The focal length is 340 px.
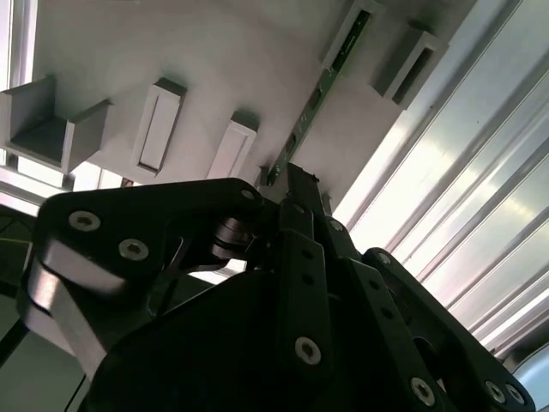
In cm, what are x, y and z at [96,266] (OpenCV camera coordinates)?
(-3.5, 1.3, 6.8)

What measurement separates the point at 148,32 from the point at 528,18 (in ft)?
0.67

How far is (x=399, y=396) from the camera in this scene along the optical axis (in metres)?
0.06

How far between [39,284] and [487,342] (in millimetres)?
363

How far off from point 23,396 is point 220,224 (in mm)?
1706

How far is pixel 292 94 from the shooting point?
19.8cm

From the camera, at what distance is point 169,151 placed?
0.724 ft

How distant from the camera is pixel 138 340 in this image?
6.1cm

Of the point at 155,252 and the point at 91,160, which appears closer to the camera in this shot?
the point at 155,252

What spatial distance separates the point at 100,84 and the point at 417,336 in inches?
8.21

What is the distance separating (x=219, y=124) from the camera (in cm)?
20.9

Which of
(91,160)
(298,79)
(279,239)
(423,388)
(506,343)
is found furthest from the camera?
(506,343)

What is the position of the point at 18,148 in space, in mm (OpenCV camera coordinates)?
(-140, -30, 184)

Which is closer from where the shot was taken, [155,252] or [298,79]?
[155,252]

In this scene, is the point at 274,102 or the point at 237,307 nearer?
the point at 237,307

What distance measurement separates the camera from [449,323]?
0.10 metres

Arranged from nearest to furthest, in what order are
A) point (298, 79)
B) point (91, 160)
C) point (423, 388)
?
point (423, 388) < point (298, 79) < point (91, 160)

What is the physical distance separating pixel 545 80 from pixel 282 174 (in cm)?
16.6

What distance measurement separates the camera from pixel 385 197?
23.9 centimetres

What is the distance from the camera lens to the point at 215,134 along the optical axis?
0.21 metres

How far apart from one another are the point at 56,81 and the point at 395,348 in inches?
8.98

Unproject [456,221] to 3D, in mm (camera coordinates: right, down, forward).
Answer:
(134, 13, 246)

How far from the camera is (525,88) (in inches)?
7.73
